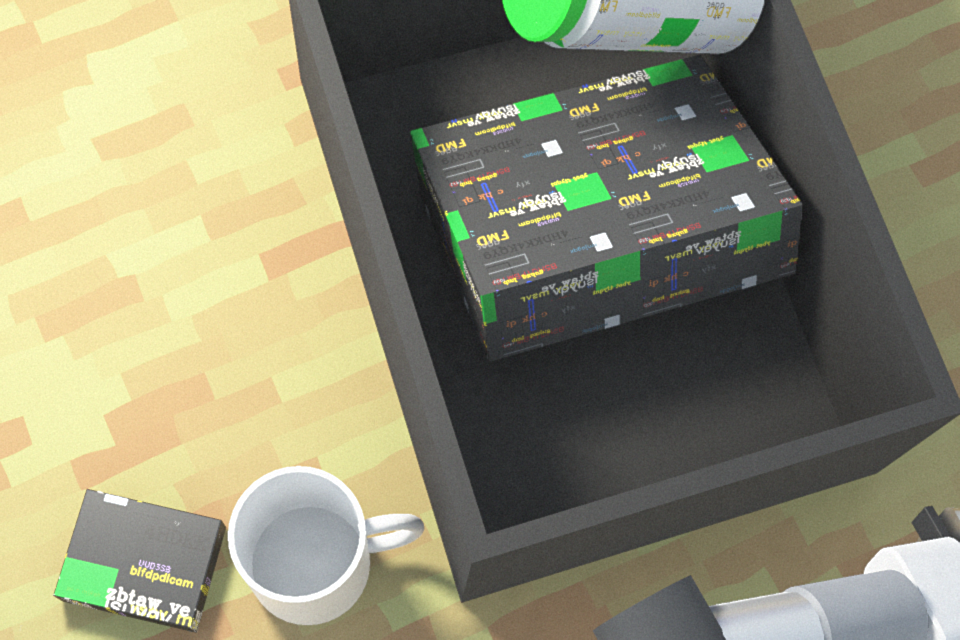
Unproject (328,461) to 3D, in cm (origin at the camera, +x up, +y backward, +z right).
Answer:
(-9.6, -100.9, -10.3)

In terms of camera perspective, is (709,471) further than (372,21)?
No

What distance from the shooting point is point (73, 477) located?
0.997 meters

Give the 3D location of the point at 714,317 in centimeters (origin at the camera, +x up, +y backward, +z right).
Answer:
(0.2, -105.1, 16.6)

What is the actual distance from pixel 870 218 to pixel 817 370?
0.570 feet

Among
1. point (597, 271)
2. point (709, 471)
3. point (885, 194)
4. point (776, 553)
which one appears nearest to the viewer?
point (709, 471)

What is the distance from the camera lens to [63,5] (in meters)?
1.107

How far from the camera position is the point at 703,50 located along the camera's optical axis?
37.68 inches

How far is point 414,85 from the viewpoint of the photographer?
109.6cm

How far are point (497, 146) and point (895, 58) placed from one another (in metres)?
0.336

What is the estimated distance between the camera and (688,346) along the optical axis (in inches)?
41.07

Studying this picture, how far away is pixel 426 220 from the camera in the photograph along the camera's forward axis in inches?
41.87

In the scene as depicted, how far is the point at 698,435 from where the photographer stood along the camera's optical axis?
40.29 inches

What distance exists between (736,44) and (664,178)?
9.7cm

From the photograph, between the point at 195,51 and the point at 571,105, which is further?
the point at 195,51

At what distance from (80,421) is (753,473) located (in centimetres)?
45.8

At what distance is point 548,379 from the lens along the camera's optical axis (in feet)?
3.382
